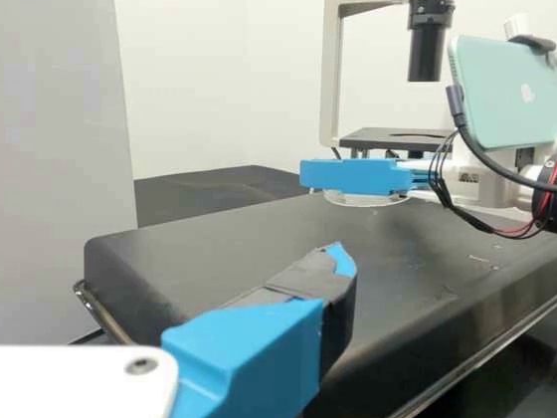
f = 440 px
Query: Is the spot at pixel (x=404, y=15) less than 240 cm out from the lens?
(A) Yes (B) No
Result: (A)
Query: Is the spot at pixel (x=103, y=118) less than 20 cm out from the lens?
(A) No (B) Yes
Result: (A)
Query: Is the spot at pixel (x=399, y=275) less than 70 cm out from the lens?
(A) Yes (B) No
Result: (A)
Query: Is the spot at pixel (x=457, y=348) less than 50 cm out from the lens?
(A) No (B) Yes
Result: (B)
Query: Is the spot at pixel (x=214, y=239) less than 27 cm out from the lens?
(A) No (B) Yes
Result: (A)
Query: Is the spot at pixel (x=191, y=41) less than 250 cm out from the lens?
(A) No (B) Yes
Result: (B)
